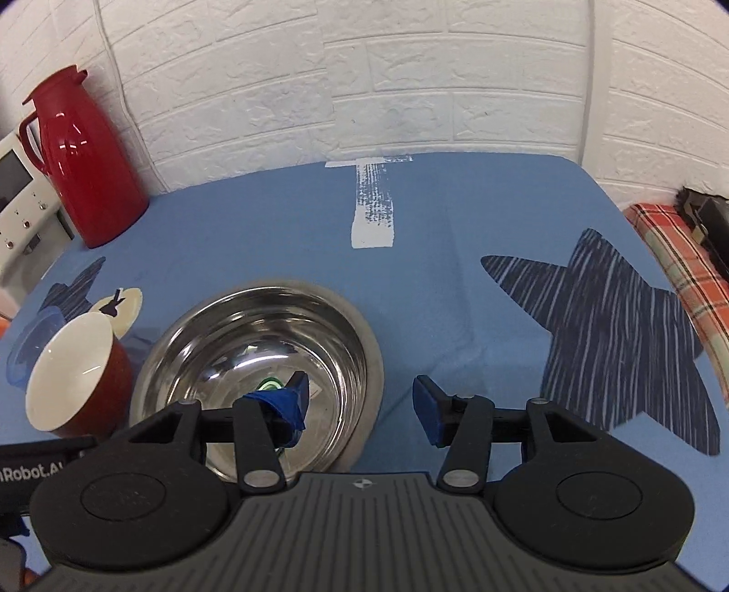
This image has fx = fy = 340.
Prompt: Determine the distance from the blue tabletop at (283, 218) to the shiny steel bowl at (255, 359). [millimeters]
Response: 209 millimeters

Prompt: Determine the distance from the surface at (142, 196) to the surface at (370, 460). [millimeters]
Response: 535 millimeters

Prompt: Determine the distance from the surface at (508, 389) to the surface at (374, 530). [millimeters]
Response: 163 millimeters

